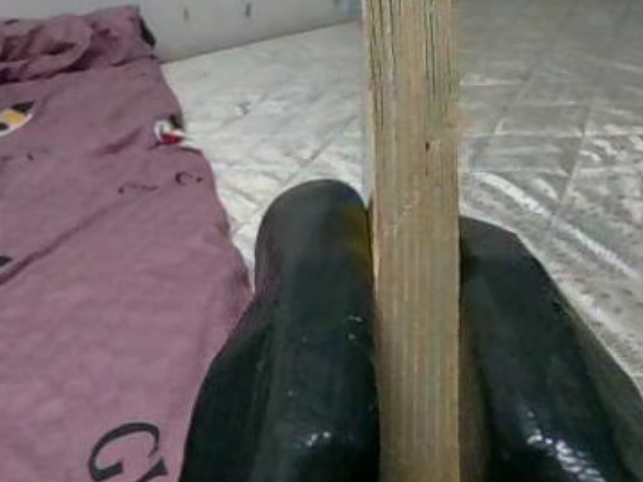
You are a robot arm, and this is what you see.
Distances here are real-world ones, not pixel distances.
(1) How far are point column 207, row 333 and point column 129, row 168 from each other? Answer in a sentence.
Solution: The segment joining point column 207, row 333 and point column 129, row 168 has a length of 376 mm.
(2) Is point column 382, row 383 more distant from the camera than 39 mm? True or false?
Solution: True
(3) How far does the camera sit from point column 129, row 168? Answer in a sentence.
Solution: Seen from the camera, point column 129, row 168 lies at a depth of 835 mm.
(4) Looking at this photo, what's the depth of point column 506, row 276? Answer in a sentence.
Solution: Along the camera's viewing axis, point column 506, row 276 is 70 mm out.
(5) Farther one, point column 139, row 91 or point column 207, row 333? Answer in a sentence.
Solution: Of point column 139, row 91 and point column 207, row 333, the one with the larger depth is point column 139, row 91.
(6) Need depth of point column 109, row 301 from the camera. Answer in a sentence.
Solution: The camera is separated from point column 109, row 301 by 587 mm.
